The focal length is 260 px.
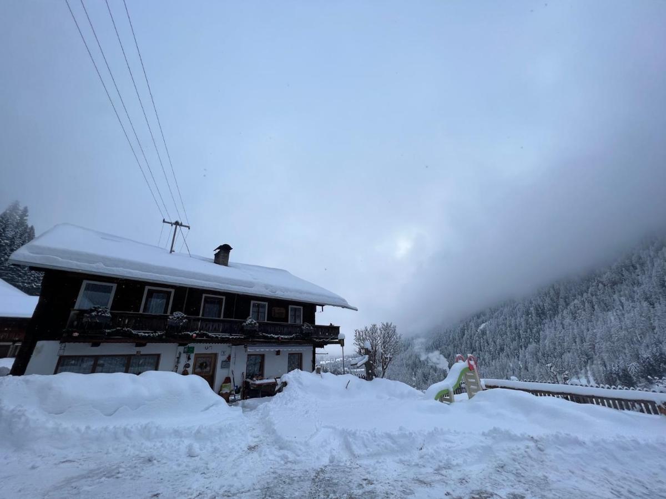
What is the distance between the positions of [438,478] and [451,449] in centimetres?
140

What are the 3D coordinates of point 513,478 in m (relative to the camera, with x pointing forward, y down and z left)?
(5.28, 4.61, -3.64)

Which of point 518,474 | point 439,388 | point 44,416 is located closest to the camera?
point 518,474

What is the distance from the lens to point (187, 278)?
15227mm

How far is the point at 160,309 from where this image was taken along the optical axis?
15.4 meters

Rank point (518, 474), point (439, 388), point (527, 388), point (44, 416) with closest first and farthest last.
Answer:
point (518, 474), point (44, 416), point (439, 388), point (527, 388)

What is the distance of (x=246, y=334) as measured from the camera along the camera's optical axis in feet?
54.0

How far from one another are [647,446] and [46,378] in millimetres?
16304

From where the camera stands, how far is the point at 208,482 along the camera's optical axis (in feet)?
16.8

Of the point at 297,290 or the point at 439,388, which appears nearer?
the point at 439,388

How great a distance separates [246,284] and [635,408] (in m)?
19.6

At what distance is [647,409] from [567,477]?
881cm

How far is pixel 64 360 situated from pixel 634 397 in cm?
2456

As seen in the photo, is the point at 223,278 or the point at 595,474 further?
the point at 223,278

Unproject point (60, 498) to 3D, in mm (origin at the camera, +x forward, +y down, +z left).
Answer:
(4363, 4153, 4531)

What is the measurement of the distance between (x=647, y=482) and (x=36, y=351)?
20538 millimetres

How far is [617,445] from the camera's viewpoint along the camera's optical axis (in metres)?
6.48

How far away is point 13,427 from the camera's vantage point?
20.8 feet

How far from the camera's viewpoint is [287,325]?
61.9 feet

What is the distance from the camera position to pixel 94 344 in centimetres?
1266

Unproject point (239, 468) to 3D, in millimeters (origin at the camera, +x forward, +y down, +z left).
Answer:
(5715, 4786, 2039)

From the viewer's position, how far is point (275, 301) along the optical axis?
19812 mm

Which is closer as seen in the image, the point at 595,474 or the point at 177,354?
the point at 595,474
